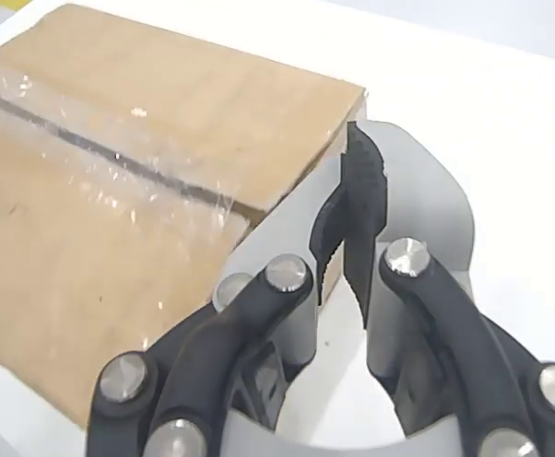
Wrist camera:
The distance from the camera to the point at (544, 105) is 43.0 centimeters.
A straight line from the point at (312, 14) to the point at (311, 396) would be 47.5 centimeters long.
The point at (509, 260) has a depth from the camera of 37.4 centimeters.
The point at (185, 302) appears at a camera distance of 24.6 centimeters.
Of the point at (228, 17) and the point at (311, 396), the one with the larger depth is the point at (228, 17).
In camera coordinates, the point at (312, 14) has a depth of 58.1 centimeters.
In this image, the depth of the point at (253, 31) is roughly 59.1 centimeters.
